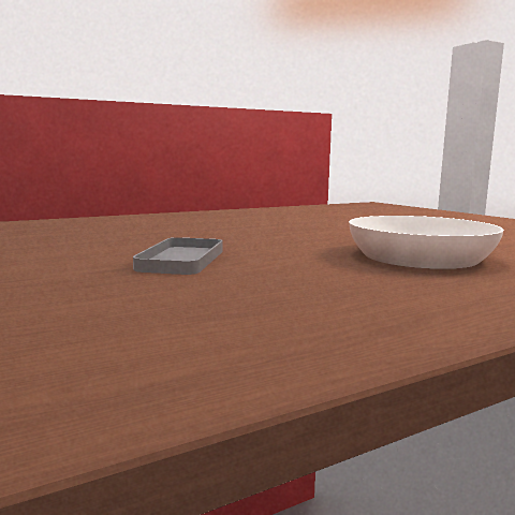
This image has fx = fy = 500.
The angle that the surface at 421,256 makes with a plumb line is 34 deg.
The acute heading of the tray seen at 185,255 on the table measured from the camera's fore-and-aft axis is 8 deg.
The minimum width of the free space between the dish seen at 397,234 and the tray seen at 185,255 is 12.5 centimeters.
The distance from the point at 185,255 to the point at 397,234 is 19.1 centimeters.
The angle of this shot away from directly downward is 78 deg.
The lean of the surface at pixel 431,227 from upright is 22 deg.
